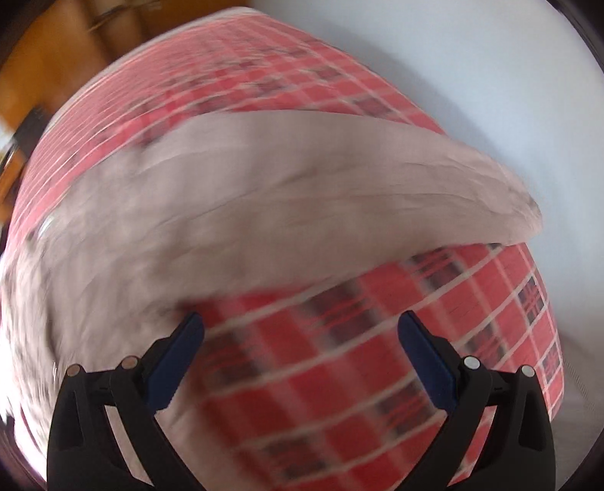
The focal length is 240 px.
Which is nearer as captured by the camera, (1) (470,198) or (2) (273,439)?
(2) (273,439)

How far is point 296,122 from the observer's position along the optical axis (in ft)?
0.634

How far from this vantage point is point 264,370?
157mm

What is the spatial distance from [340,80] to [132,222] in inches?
13.15

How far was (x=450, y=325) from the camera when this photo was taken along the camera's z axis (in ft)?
0.526

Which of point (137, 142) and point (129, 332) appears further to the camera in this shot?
point (137, 142)

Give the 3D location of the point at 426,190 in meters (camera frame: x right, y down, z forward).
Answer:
(0.119, -0.053, 0.196)

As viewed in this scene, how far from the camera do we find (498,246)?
183 millimetres

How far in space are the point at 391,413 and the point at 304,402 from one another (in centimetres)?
7.1

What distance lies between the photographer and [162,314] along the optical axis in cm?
15.6

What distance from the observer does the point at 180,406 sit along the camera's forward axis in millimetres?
127

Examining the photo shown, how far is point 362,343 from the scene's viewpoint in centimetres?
16.2

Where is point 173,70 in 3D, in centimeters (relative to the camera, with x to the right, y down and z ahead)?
(-27.7, -38.1, 33.7)

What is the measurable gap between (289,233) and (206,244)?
0.067 meters

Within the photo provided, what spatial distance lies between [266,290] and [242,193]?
8.6 cm

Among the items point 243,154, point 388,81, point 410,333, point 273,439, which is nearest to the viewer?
point 410,333

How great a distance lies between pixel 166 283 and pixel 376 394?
18.8 centimetres

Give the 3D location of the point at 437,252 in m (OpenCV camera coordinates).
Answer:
(0.124, 0.006, 0.186)

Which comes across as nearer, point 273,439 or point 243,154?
point 273,439

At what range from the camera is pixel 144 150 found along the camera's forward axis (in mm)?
218

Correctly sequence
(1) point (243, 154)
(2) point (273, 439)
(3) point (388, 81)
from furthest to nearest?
1. (3) point (388, 81)
2. (1) point (243, 154)
3. (2) point (273, 439)

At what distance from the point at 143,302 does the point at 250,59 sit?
0.426 m

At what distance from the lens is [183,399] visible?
131 mm
